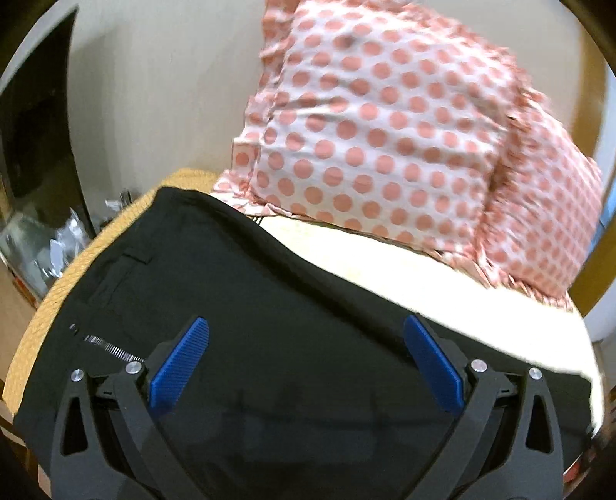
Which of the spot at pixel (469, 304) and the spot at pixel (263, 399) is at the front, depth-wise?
The spot at pixel (263, 399).
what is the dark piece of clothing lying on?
on a bed
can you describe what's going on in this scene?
a gripper with blue pads is held over a bed where a black garment is spread out. behind it are ruffled white pillows with pink polka dots, leaning near a pale wall. there's some clear plastic-looking stuff off to the left side.
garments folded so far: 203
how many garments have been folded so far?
203 garments have been folded so far.
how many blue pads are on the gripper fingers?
two
